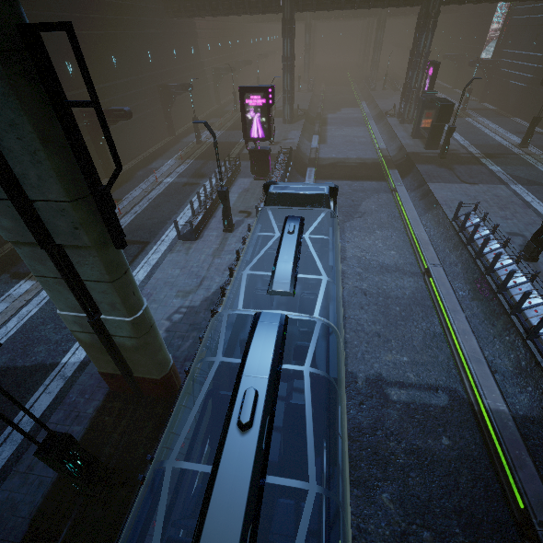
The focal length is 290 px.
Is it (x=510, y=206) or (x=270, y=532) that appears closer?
(x=270, y=532)

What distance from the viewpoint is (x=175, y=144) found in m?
30.6

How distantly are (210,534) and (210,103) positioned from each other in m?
51.4

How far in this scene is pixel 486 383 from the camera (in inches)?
375

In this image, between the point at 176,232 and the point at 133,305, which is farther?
the point at 176,232

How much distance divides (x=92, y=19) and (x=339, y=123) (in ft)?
93.4

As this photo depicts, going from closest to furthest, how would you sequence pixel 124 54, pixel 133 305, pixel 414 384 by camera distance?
1. pixel 133 305
2. pixel 414 384
3. pixel 124 54

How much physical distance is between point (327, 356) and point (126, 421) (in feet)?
20.7

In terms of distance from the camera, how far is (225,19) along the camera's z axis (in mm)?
48299

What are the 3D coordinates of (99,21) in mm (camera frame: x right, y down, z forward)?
(-12781, -18588, 22233)

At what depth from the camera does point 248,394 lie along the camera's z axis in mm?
3633

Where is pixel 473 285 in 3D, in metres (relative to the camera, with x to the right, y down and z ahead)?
(9.20, 0.66, 13.38)

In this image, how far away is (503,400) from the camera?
29.7 feet

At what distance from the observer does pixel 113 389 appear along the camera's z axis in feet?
30.1

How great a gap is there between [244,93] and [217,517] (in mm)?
21397

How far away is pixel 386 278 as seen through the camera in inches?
584

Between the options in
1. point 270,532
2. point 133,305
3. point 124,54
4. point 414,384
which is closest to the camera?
point 270,532

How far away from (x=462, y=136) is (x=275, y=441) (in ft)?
115

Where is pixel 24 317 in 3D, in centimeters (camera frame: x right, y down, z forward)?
(-1009, 191, 1204)

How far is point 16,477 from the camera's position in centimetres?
759

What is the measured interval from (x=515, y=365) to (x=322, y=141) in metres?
29.7

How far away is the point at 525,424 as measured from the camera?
29.4 feet
